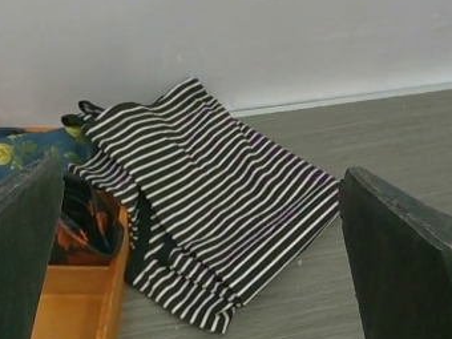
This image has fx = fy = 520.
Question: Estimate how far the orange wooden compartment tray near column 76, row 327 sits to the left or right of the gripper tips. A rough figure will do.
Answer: 4 inches to the left

